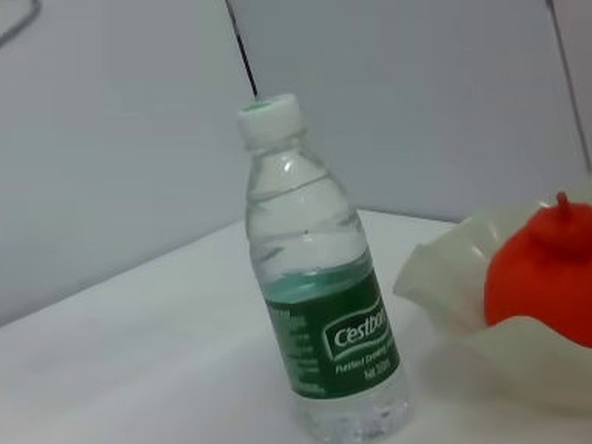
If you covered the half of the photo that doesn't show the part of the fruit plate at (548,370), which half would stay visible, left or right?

right

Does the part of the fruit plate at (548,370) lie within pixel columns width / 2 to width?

yes

